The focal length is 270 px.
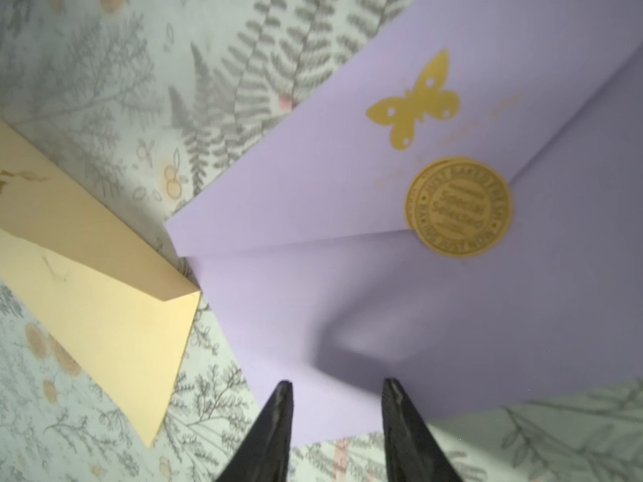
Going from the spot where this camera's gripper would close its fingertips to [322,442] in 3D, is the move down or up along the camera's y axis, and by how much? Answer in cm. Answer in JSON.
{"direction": "down", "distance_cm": 2.8}

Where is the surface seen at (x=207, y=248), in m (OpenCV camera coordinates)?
(-0.049, 0.003, 0.120)

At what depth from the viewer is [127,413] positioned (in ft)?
0.581

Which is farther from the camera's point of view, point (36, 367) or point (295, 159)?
point (36, 367)

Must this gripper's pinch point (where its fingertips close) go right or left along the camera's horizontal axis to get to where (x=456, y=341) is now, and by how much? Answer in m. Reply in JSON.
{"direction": "right", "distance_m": 0.036}

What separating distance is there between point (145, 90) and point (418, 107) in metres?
0.117

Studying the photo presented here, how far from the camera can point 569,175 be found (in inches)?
2.51

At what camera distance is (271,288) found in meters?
0.109

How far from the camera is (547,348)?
0.072m

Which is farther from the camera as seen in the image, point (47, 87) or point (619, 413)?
point (47, 87)

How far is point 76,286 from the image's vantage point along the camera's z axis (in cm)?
17.6

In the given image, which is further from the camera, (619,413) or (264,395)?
(264,395)

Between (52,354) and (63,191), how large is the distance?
0.134 m

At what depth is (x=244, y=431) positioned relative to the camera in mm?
133

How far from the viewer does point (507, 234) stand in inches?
2.79

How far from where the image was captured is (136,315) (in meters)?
0.154

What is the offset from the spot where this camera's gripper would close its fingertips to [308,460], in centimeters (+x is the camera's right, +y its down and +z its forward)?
(-1.2, 3.9, 2.3)

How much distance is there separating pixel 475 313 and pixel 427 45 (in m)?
0.072

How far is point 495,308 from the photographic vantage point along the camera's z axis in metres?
0.075

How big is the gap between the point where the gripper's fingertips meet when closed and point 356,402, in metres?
0.012

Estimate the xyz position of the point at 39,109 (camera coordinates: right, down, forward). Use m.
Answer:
(-0.156, -0.068, 0.160)

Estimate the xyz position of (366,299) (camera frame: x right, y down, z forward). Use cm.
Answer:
(1.6, 1.9, 9.2)

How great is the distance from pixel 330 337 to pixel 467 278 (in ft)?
0.170

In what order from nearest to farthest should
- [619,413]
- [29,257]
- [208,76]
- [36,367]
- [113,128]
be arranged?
[619,413], [208,76], [113,128], [29,257], [36,367]

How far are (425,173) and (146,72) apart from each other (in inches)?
4.88

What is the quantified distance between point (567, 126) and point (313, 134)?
0.227 ft

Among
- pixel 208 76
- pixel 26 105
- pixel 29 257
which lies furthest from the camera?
pixel 29 257
